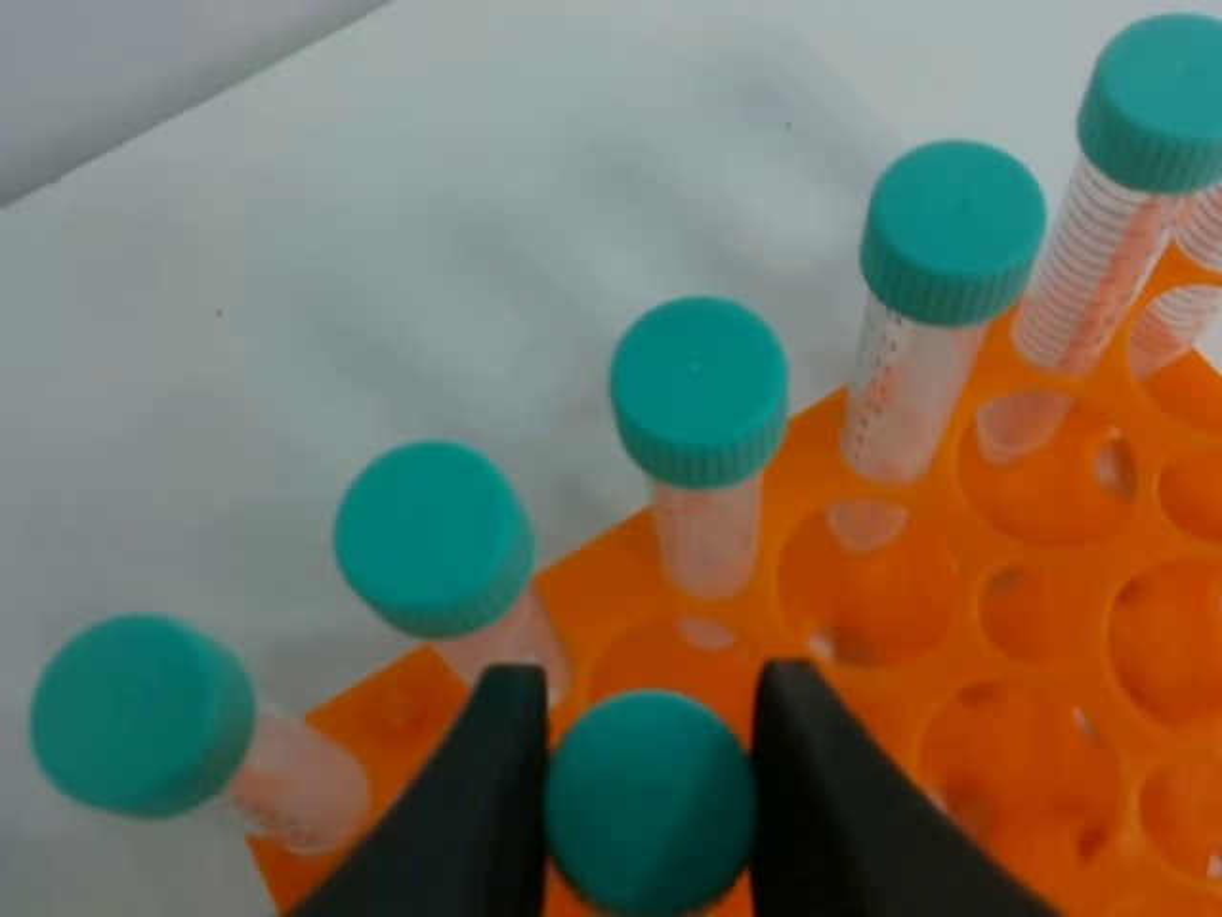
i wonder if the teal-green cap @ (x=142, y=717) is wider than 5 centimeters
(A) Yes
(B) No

(B)

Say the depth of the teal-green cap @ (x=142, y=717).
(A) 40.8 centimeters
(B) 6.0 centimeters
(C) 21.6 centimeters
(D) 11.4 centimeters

(D)

